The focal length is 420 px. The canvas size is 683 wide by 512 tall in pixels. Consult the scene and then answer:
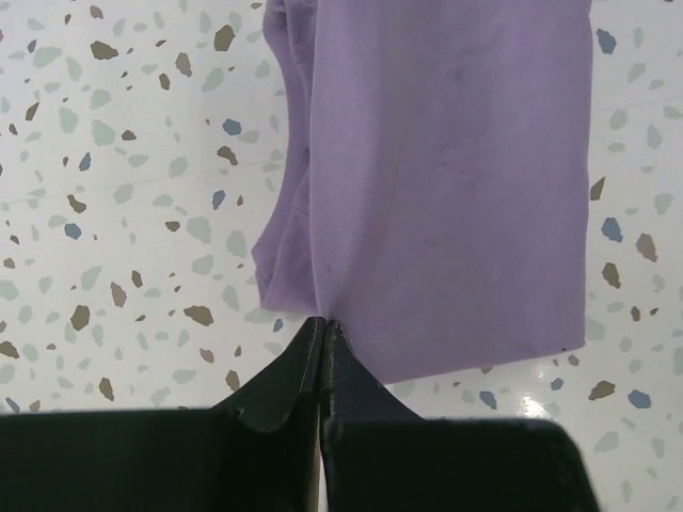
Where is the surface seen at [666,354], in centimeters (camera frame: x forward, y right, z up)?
(28.9, 22.3, -6.7)

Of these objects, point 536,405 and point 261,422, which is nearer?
point 261,422

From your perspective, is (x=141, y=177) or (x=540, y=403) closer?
(x=540, y=403)

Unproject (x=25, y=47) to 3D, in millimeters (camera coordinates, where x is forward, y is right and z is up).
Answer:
(342, -268, 176)

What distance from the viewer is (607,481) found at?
0.293 metres

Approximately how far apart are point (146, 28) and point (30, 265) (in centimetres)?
21.6

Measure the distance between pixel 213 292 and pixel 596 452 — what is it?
304 mm

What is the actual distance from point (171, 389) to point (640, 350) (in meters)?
0.351

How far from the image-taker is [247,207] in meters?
0.321

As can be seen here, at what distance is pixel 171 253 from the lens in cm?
32.8

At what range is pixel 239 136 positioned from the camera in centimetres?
32.3

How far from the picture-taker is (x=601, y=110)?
0.965 ft

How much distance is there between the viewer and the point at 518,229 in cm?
29.1

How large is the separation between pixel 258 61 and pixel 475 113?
170 mm

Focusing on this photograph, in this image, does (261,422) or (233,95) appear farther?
(233,95)

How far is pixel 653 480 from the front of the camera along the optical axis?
0.949ft

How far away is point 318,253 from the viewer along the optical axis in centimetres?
18.1

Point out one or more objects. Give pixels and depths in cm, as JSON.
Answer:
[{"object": "purple t-shirt", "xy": [448, 181], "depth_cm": 28.8}]
